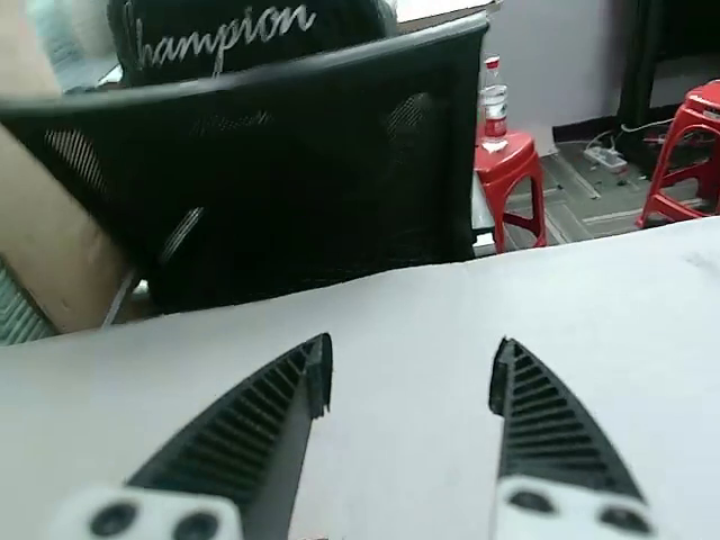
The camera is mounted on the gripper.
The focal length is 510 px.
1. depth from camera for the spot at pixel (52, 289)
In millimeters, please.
754 mm or so.
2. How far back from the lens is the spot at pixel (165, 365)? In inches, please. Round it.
The depth is 17 in.
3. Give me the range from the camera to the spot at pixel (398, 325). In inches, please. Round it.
I'd estimate 16 in.
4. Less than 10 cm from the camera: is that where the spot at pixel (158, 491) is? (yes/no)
Yes.
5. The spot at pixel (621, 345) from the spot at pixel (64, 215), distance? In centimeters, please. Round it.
Looks like 78 cm.
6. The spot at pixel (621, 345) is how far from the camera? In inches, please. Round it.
14 in or so.
